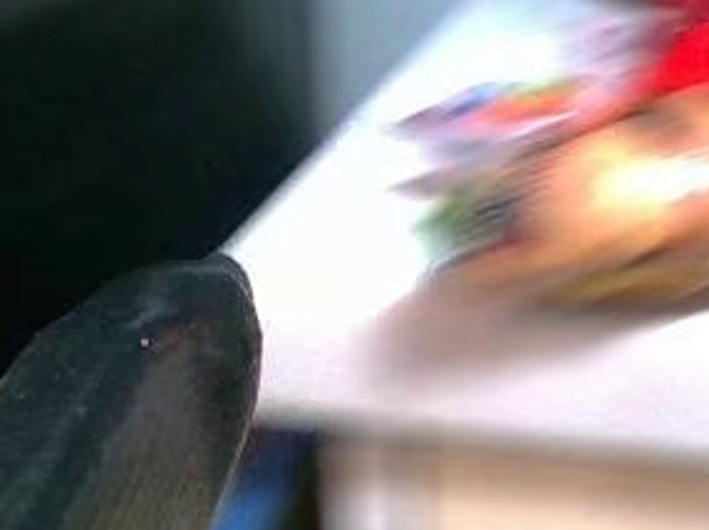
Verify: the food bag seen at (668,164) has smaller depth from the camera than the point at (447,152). yes
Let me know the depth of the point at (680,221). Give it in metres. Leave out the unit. 0.247
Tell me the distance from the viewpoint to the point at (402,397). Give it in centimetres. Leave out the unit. 27.5
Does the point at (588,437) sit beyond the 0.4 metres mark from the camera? no
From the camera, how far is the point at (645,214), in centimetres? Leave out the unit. 24.8
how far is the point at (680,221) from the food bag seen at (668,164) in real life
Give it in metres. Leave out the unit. 0.017
